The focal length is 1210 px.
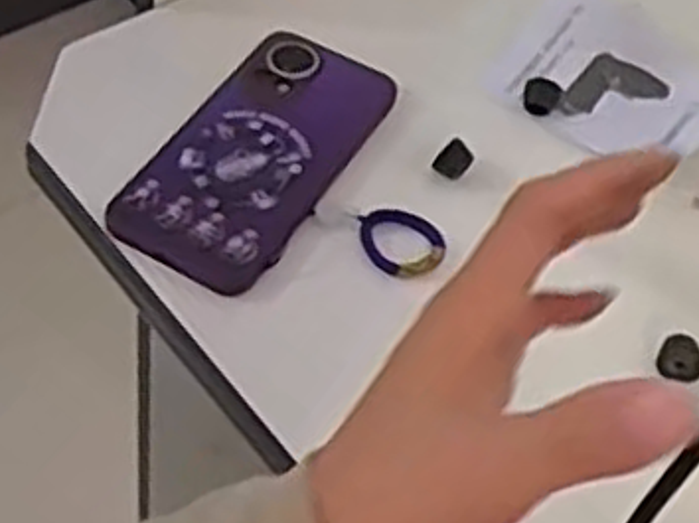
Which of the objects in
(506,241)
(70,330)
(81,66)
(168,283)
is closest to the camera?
(506,241)

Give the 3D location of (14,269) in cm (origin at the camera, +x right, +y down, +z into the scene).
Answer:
(-45.1, 1.2, 160.3)

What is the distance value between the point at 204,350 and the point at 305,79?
161mm

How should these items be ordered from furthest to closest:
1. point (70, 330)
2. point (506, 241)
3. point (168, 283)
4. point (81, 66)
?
point (70, 330) → point (81, 66) → point (168, 283) → point (506, 241)

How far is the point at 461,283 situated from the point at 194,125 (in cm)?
27.1

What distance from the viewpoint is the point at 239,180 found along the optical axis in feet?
1.87

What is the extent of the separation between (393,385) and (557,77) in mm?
336

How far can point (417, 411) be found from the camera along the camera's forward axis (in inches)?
13.06

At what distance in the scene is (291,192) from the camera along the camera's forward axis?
0.57 metres

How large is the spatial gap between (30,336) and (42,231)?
15.4 cm

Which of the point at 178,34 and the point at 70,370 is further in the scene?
the point at 70,370

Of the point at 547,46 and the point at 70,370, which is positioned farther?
the point at 70,370

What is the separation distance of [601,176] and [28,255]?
4.449ft

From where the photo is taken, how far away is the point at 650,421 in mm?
287

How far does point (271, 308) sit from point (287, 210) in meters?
0.05

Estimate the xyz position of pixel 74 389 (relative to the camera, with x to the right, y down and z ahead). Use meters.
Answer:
(-0.392, 0.183, 1.712)

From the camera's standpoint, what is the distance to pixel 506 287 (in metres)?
0.34

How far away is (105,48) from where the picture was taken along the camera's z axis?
24.82 inches

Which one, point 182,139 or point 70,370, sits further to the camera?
point 70,370

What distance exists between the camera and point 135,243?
542 mm

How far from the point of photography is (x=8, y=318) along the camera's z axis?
5.354ft

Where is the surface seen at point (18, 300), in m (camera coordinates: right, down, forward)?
(-0.451, 0.055, 1.627)

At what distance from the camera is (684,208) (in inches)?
24.04
